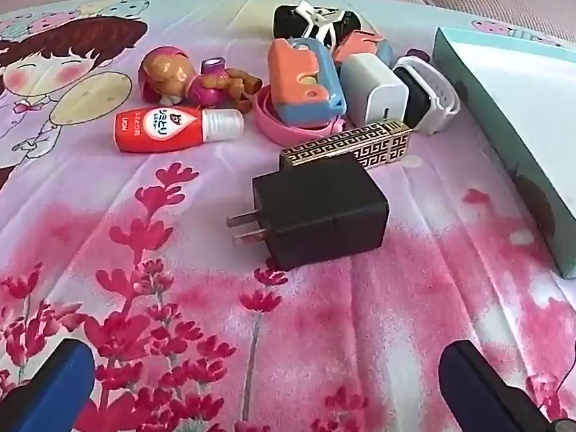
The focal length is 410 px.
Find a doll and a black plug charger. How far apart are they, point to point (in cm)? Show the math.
Doll: pixel (167, 76), depth: about 23.7 cm
Black plug charger: pixel (315, 211), depth: about 16.7 cm
Difference in the image plane: about 11.9 cm
Depth difference = 23.7 - 16.7 = 7.0 cm
Straight-line distance = sqrt(difference in the image plane^2 + depth difference^2) = sqrt(11.9^2 + 7.0^2) = 13.8 cm
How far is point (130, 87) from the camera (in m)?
0.278
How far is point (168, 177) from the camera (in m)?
0.213
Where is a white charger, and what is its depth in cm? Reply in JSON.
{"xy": [374, 92], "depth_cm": 21.5}
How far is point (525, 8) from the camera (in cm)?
48.4
